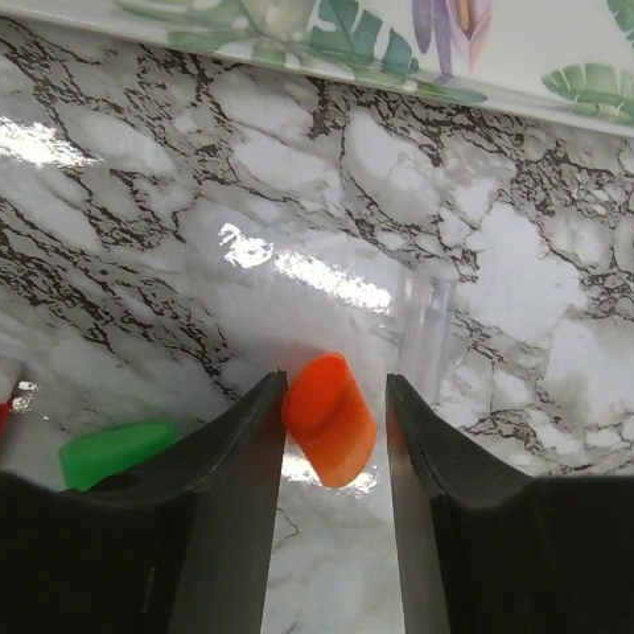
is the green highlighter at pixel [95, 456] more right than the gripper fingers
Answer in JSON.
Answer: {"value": false}
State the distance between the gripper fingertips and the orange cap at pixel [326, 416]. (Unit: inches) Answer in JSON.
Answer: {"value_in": 0.6}
